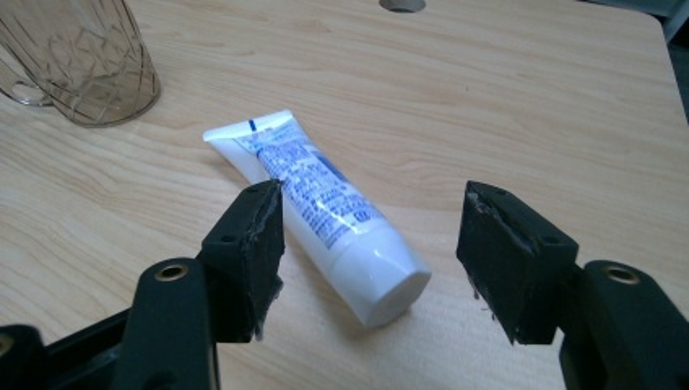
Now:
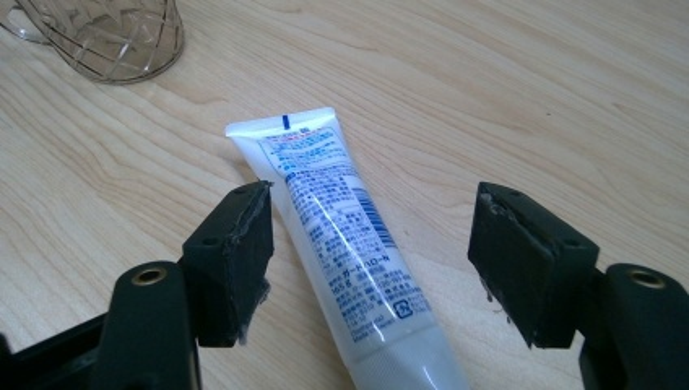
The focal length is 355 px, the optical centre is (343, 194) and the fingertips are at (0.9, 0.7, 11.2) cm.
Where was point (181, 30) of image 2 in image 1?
[157, 78]
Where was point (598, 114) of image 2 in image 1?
[507, 83]
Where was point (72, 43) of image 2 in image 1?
[70, 93]
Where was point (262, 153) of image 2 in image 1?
[236, 145]
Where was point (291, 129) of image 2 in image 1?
[257, 129]
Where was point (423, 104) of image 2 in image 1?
[363, 99]
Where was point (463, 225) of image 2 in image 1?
[412, 176]
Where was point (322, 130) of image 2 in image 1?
[284, 128]
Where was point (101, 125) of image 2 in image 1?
[98, 157]
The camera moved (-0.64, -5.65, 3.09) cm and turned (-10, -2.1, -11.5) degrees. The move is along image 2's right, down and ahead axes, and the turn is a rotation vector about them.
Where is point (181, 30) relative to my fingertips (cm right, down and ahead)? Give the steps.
Match in image 1: (157, 78)
Lens distortion: small
Corrected for the turn = (157, 78) rotated by (10, 2.1, 11.5) degrees = (193, -30)
Parallax in y = -30 − 30 = -60 px
Pixels from centre = -30 − 194 = -224 px
Depth = (focal length × move down − pixels from centre × move ahead) / parallax = (355 × (-5.65) − (-224) × 3.09) / (-60) = (-2005.75 − (-692.16)) / (-60) = -1313.59 / (-60) = 21.9 cm
Right of the camera ≈ -10.2 cm
Down from the camera ≈ -10.3 cm
From the fingertips = (right, down, depth) − fingertips = (-10.2, -10.3, 21.9) − (0.9, 0.7, 11.2) = (-11.1, -11.0, 10.7) cm
Between the fingers? no
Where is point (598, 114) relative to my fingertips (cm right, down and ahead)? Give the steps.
Match in image 1: (507, 83)
Lens distortion: small
Corrected for the turn = (507, 83) rotated by (10, 2.1, 11.5) degrees = (562, 48)
Parallax in y = 48 − 114 = -66 px
Pixels from centre = 48 − 194 = -146 px
Depth = (focal length × move down − pixels from centre × move ahead) / parallax = (355 × (-5.65) − (-146) × 3.09) / (-66) = (-2005.75 − (-451.14)) / (-66) = -1554.61 / (-66) = 23.6 cm
Right of the camera ≈ 17.2 cm
Down from the camera ≈ -5.4 cm
From the fingertips = (right, down, depth) − fingertips = (17.2, -5.4, 23.6) − (0.9, 0.7, 11.2) = (16.3, -6.1, 12.4) cm
Between the fingers? no
